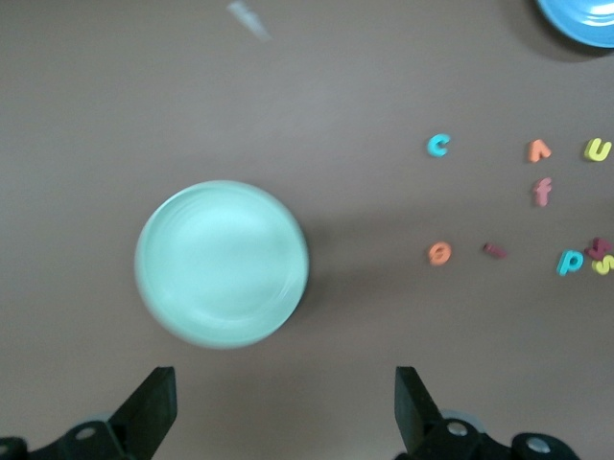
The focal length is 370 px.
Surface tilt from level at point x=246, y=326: 31°
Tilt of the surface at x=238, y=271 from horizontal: 1°
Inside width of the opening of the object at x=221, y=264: 186 millimeters
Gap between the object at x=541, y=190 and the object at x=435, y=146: 120 millimeters
